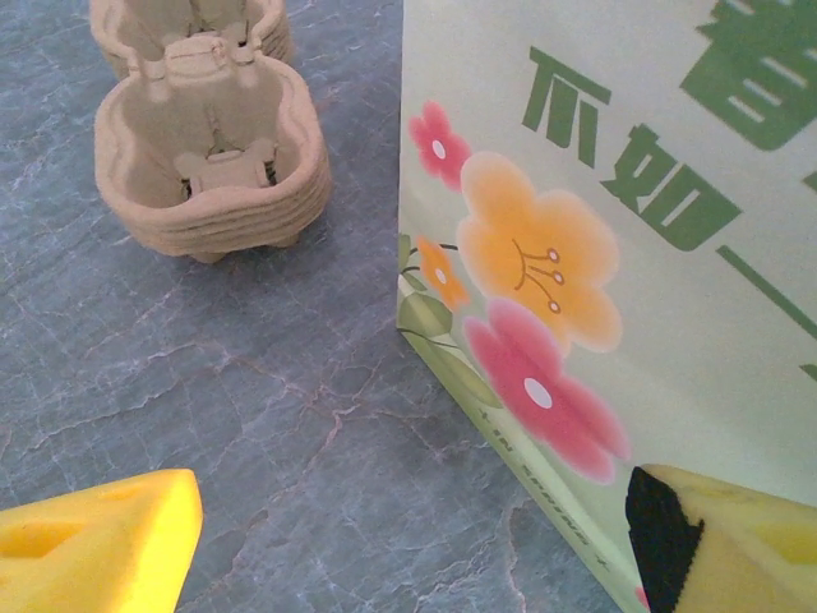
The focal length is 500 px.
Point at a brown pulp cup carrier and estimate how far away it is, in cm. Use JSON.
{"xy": [211, 165], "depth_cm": 28.3}
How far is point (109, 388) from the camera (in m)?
0.25
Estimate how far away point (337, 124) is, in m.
0.34
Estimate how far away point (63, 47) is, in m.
0.36
